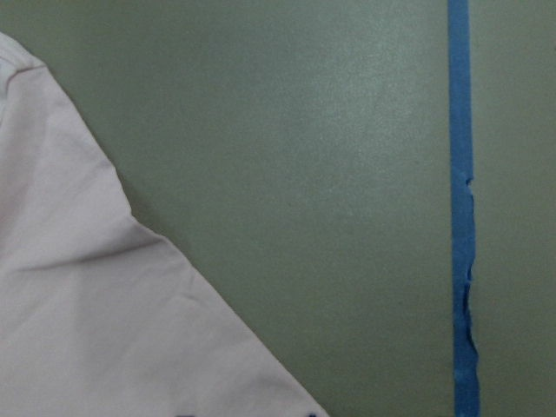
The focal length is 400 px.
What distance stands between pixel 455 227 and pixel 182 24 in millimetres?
161

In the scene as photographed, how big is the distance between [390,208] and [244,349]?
87mm

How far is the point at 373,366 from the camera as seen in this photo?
16.4 cm

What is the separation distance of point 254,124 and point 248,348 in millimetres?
99

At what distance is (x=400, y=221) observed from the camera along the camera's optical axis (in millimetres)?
176

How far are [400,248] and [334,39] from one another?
105mm

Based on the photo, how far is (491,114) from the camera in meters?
0.185

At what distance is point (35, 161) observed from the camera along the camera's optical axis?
0.184m

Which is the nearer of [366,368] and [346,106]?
[366,368]

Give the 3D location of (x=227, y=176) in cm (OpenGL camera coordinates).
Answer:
(-2.4, 1.4, -18.2)

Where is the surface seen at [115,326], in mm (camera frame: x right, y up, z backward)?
(-69, -50, -170)

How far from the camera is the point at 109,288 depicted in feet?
0.568

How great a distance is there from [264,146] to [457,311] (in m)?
0.110

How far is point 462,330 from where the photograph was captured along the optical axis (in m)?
0.166

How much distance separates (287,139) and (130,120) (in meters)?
0.074

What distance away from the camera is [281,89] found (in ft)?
0.624

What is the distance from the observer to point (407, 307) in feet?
0.553

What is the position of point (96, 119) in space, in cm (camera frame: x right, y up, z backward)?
(-8.6, 4.1, -18.9)

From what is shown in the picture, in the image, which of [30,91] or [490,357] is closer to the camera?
[490,357]

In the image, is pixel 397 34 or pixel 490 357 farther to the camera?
pixel 397 34

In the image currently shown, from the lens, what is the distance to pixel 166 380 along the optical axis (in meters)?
0.165
